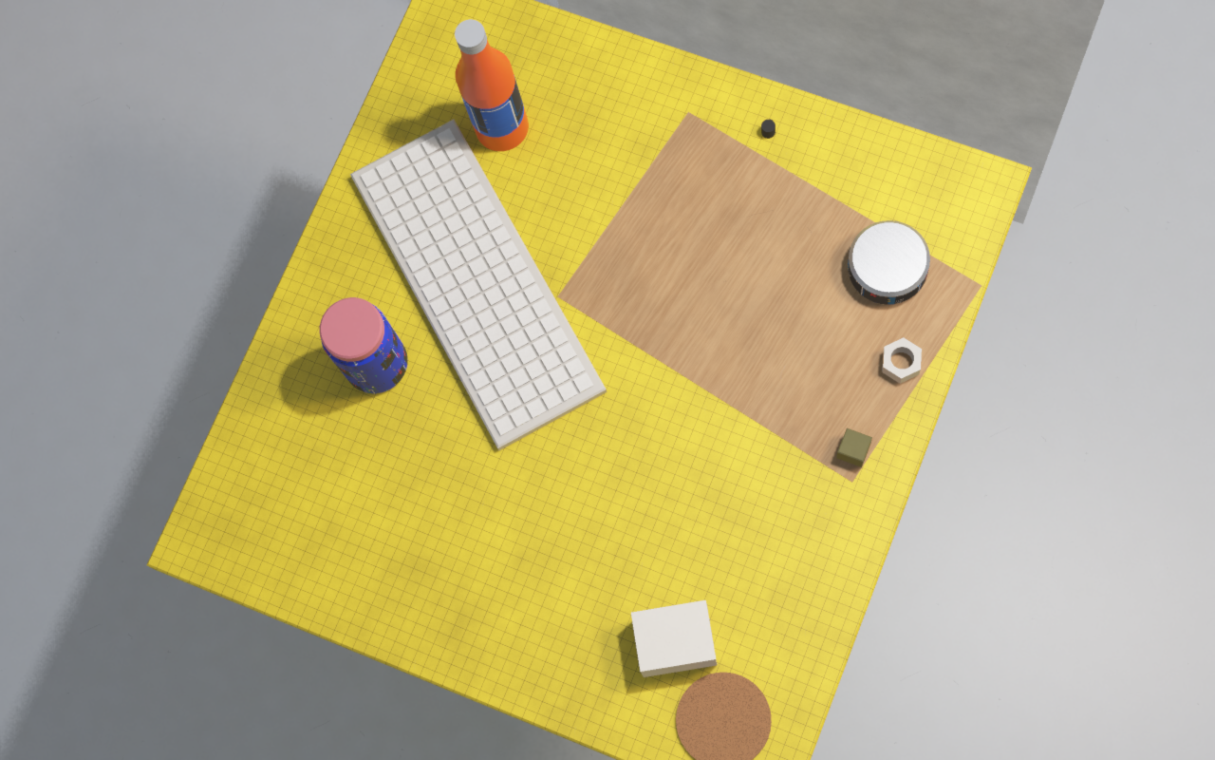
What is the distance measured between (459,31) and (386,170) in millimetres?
249

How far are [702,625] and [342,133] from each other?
1.378 metres

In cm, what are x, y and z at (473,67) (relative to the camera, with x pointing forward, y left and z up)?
(190.5, 13.7, 31.7)

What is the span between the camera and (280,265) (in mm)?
2923

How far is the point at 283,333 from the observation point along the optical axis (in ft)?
6.695

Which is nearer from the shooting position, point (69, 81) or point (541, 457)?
point (541, 457)

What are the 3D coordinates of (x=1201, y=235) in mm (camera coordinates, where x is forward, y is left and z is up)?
(2811, -890, 217)

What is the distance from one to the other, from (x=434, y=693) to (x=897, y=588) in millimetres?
688

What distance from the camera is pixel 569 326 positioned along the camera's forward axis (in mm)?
2001

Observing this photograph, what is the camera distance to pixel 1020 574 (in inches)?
106.16

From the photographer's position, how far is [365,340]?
1.891 metres

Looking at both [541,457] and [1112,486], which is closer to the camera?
[541,457]

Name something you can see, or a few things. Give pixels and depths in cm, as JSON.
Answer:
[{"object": "cube", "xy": [854, 447], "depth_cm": 192.4}, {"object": "can", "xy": [888, 262], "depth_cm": 196.7}]

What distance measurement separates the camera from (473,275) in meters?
2.025

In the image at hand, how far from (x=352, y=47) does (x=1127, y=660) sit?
1.521 meters

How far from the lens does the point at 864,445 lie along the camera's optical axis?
1924mm

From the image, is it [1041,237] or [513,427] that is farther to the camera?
[1041,237]

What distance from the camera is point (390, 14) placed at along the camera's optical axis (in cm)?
302.5
